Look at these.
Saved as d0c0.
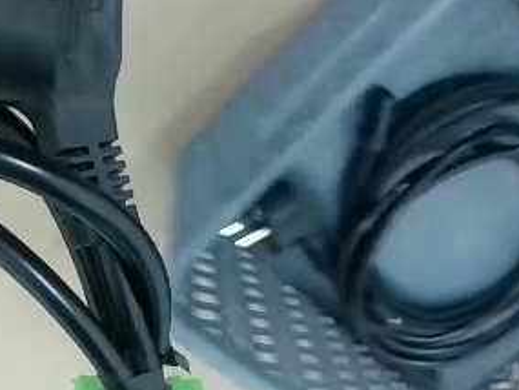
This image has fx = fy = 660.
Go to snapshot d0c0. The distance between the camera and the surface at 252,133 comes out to 0.265 m.
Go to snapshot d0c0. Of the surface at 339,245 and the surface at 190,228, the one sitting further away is the surface at 339,245.
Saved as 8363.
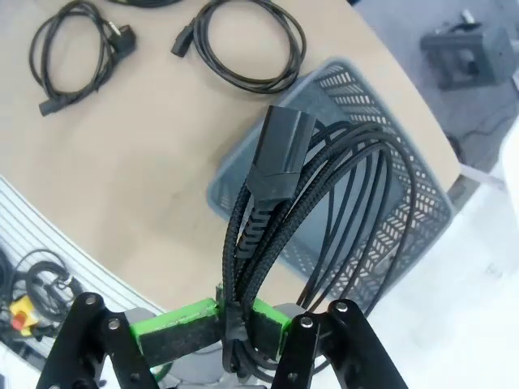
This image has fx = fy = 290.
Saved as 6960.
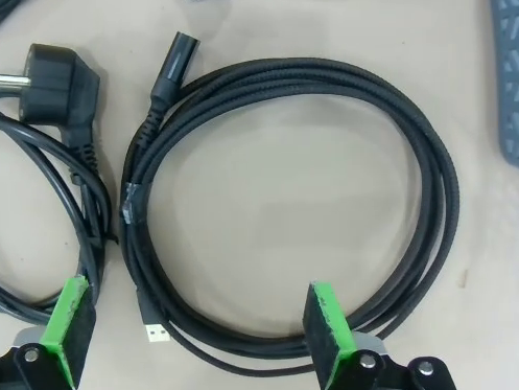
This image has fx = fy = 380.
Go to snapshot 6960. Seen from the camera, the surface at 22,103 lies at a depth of 0.141 m.
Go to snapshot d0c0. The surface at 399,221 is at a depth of 0.385 m.
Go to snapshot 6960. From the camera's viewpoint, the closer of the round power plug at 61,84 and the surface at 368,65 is the round power plug at 61,84.
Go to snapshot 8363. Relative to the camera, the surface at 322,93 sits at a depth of 0.414 m.
